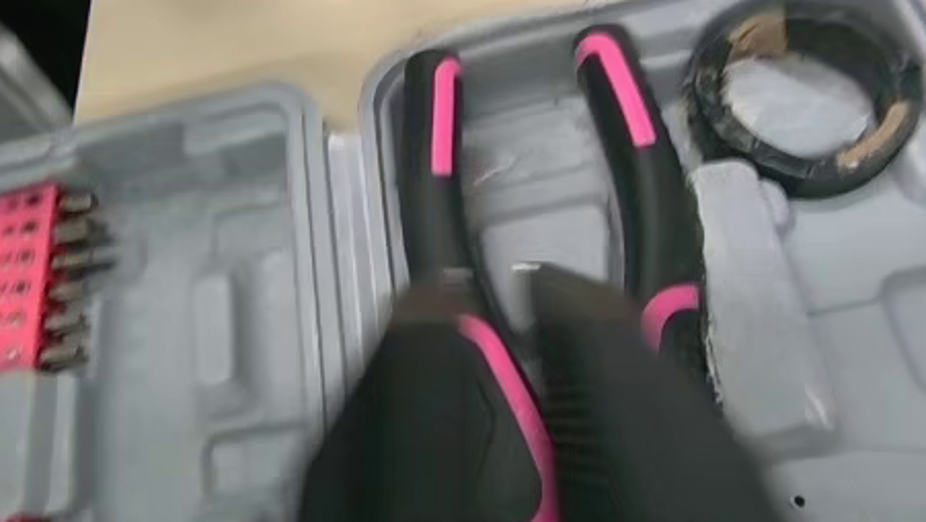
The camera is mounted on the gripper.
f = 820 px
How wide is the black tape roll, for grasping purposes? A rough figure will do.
A grasp on the black tape roll requires a jaw opening of about 0.04 m.
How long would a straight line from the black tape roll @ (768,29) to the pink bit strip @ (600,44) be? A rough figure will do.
A straight line from the black tape roll @ (768,29) to the pink bit strip @ (600,44) would be 0.04 m long.
